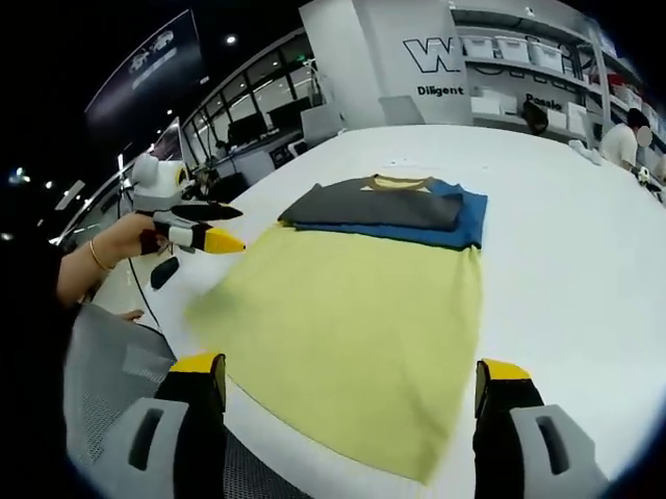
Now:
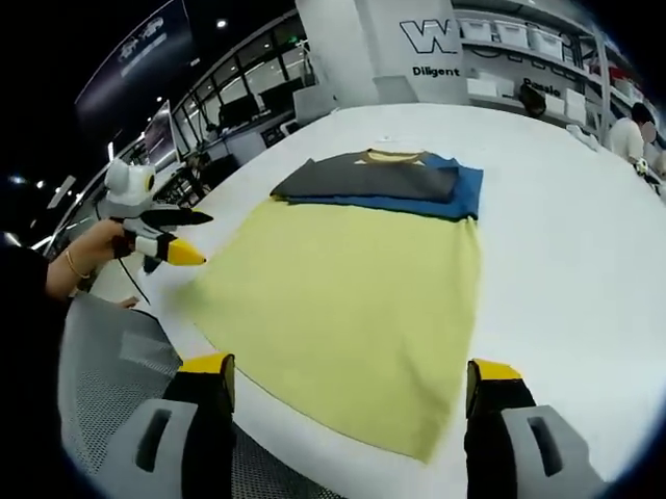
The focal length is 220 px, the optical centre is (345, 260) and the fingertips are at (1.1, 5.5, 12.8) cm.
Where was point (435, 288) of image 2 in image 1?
[437, 318]
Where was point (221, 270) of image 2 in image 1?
[229, 291]
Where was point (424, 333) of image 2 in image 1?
[425, 361]
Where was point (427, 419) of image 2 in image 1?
[426, 444]
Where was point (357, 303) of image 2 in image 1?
[360, 331]
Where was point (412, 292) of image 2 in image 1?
[415, 322]
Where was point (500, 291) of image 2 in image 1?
[501, 319]
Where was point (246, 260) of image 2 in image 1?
[254, 284]
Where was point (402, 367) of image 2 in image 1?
[403, 394]
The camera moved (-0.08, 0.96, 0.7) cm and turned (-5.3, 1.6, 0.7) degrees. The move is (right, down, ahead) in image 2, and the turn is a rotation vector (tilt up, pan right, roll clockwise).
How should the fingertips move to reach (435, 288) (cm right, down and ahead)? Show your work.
Match in image 1: (437, 318)
Lens distortion: small
With the camera's turn undone = (437, 318) rotated by (5.3, -1.6, -0.7) degrees = (429, 295)
Parallax in y = 295 - 288 = 7 px, too small to triangulate
Estimated depth ≈ 18.6 cm
Right of the camera ≈ 8.1 cm
Down from the camera ≈ 2.5 cm
Offset = (right, down, depth) - fingertips = (8.1, 2.5, 18.6) - (1.1, 5.5, 12.8) = (7.0, -3.0, 5.8) cm
Between the fingers? no
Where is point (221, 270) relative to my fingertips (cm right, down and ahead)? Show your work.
Match in image 1: (229, 291)
Lens distortion: too large to triangulate
Estimated depth ≈ 28.2 cm
Right of the camera ≈ -18.0 cm
Down from the camera ≈ 1.4 cm
Offset = (right, down, depth) - fingertips = (-18.0, 1.4, 28.2) - (1.1, 5.5, 12.8) = (-19.1, -4.1, 15.4) cm
Between the fingers? no
